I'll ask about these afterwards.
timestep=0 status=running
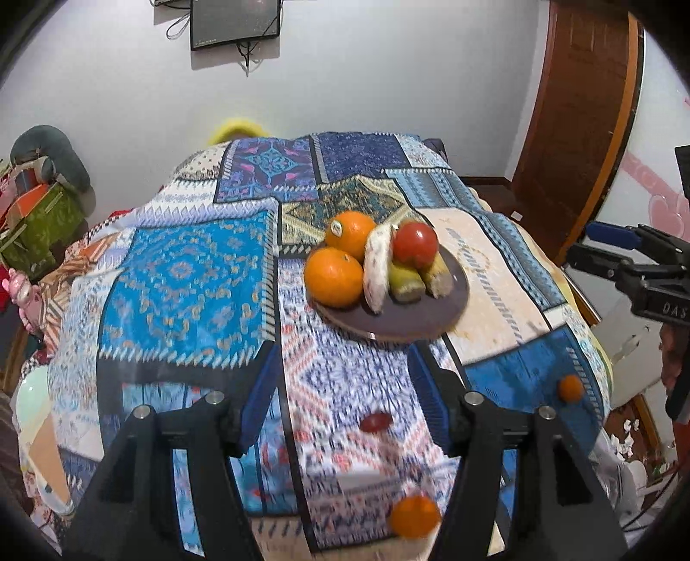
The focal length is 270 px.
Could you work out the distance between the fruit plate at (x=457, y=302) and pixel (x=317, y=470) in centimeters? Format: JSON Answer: {"answer_cm": 22.4}
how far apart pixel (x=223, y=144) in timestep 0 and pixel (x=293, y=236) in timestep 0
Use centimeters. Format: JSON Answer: {"answer_cm": 35.8}
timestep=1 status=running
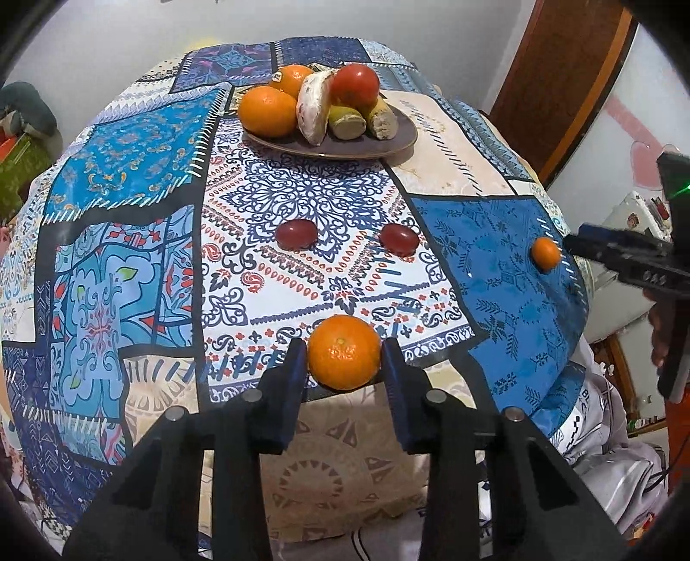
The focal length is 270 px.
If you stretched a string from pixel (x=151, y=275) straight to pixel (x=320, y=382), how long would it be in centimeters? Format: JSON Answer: {"answer_cm": 14.2}
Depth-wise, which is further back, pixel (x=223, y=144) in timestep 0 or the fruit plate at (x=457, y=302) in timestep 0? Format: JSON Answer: {"answer": "pixel (x=223, y=144) in timestep 0"}
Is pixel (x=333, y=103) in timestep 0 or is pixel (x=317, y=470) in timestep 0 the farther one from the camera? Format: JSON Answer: {"answer": "pixel (x=333, y=103) in timestep 0"}
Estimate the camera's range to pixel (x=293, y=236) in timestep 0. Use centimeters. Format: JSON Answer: {"answer_cm": 38.2}
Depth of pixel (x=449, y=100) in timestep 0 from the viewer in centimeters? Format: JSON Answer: {"answer_cm": 129.1}
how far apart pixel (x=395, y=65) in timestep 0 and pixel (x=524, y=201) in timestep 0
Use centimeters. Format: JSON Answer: {"answer_cm": 149.8}
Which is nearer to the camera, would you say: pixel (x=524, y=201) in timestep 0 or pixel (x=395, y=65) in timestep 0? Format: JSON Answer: {"answer": "pixel (x=395, y=65) in timestep 0"}
